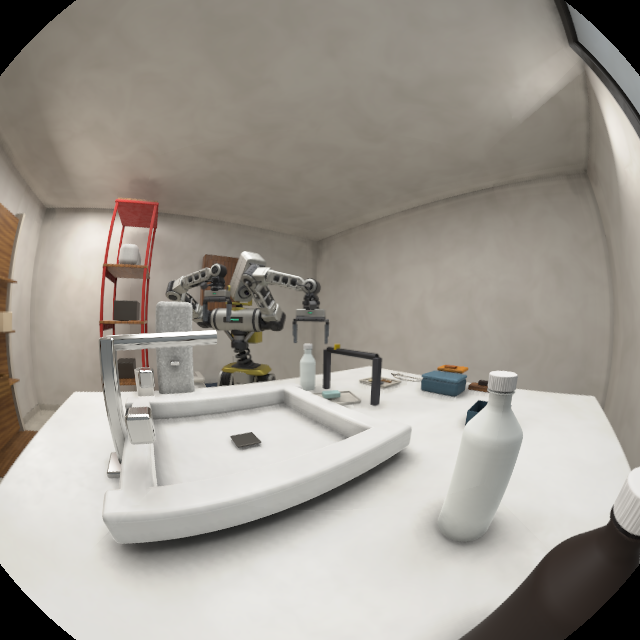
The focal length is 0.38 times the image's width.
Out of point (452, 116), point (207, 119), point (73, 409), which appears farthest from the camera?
point (207, 119)

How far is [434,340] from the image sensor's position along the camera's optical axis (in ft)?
7.613

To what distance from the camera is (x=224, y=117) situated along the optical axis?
112.7 cm

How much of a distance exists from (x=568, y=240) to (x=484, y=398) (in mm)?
1828

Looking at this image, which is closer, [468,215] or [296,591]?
[296,591]

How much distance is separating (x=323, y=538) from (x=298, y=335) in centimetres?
355.2

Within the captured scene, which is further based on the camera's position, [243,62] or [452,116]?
[452,116]

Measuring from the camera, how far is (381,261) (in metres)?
2.890

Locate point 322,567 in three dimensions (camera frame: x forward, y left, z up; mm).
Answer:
(168, -3, -274)

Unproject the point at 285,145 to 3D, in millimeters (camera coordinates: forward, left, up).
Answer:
(1516, 265, 1340)

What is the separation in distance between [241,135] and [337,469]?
1.970m

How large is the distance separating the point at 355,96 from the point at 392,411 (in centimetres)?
164.2

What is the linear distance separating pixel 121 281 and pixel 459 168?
3717 millimetres

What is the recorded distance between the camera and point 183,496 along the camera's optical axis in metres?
0.194

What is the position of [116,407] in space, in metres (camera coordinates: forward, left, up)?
(0.281, 0.334, -0.144)

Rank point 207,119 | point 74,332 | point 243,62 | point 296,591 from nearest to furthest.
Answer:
1. point 296,591
2. point 243,62
3. point 207,119
4. point 74,332

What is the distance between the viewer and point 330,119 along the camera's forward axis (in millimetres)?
1228

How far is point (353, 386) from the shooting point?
979 mm

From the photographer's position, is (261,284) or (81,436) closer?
(81,436)

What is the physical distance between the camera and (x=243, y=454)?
39.1cm

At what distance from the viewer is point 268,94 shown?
0.976m

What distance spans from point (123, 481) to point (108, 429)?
0.343 meters

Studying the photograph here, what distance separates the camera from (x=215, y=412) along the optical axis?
22.20 inches
